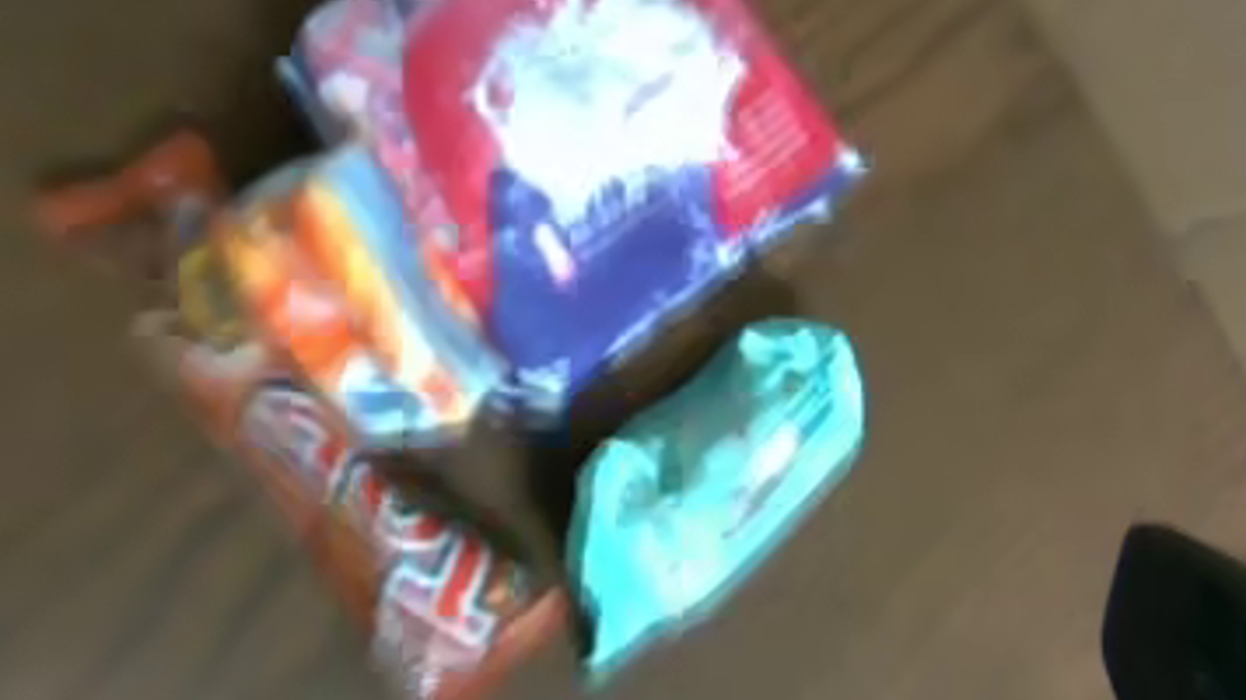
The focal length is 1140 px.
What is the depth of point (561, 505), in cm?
35.3
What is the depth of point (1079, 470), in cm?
42.3
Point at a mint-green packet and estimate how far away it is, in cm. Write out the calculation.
Location: (705, 481)
Opposite edges: (586, 599), (846, 340)
Span in pixels = sqrt((846 - 586)^2 + (599 - 340)^2) = 367 px
Actual span ≈ 11.3 cm
Distance = focal length * actual span / span in pixels = 1140 * 11.3 / 367 = 35.1 cm
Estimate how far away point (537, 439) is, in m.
0.355
